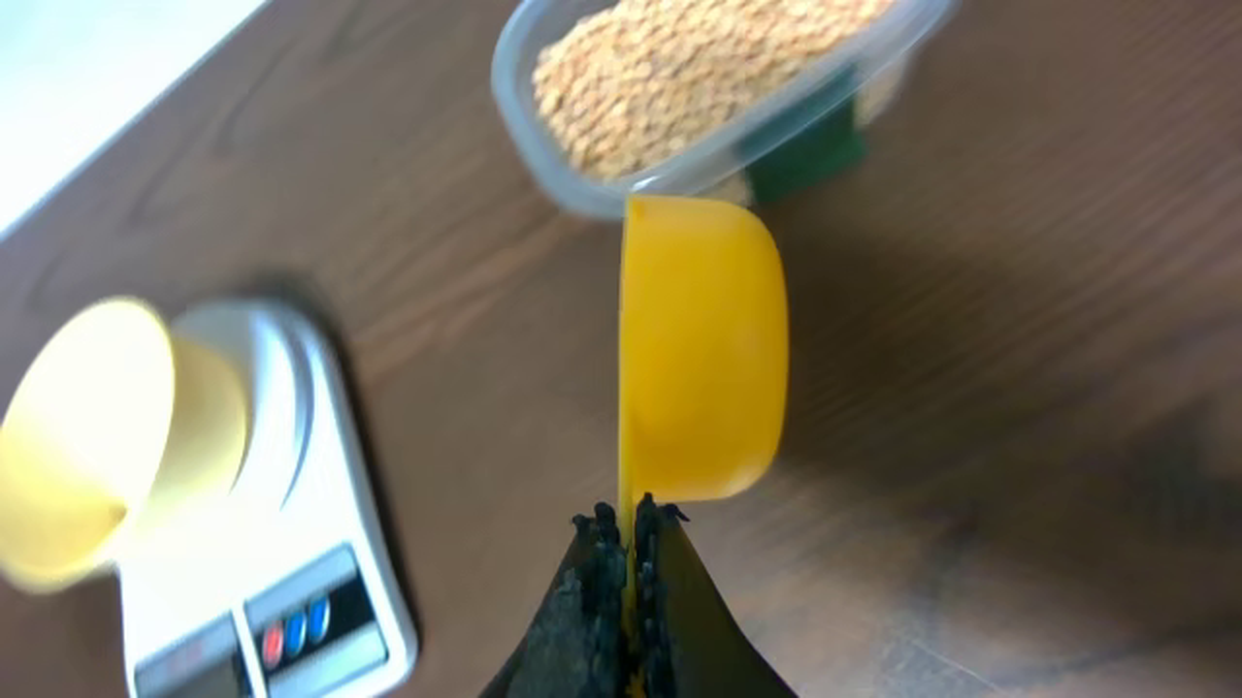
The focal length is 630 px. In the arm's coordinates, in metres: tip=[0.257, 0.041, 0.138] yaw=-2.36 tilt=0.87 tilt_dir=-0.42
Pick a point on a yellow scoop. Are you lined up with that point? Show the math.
Yellow scoop: pixel (705, 317)
Going straight down, the gripper lands at: (776, 582)
Offset right in the image ≈ 0.015 m, ignoring height (the point only appears left of the landing spot because of the viewpoint)
Offset up in the image ≈ 0.041 m
Image right, in the arm's axes = (cos(yaw), sin(yaw)) = (cos(-2.36), sin(-2.36)) = (-0.710, -0.704)
Image up, in the arm's axes = (-sin(yaw), cos(yaw)) = (0.704, -0.710)
Move = offset right * image right + offset up * image up = 0.015 * (-0.710, -0.704) + 0.041 * (0.704, -0.710) = (0.018, -0.040) m
New position = tip + move = (0.257, 0.041) + (0.018, -0.040) = (0.275, 0.001) m
Distance to move = sqrt(0.018^2 + (-0.040)^2) = 0.044 m
Lined up (within 0.02 m)? 0.044 >= 0.02, so no
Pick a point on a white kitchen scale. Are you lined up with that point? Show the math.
White kitchen scale: pixel (264, 611)
Going straight down, the gripper lands at: (776, 582)
Offset right in the image ≈ -0.226 m
Offset up in the image ≈ -0.014 m
Image right, in the arm's axes = (cos(yaw), sin(yaw)) = (cos(-2.36), sin(-2.36)) = (-0.710, -0.704)
Image up, in the arm's axes = (-sin(yaw), cos(yaw)) = (0.704, -0.710)
Move = offset right * image right + offset up * image up = -0.226 * (-0.710, -0.704) + (-0.014) * (0.704, -0.710) = (0.151, 0.169) m
New position = tip + move = (0.257, 0.041) + (0.151, 0.169) = (0.408, 0.210) m
Distance to move = sqrt(0.151^2 + 0.169^2) = 0.227 m
Lined up (within 0.02 m)? 0.227 >= 0.02, so no
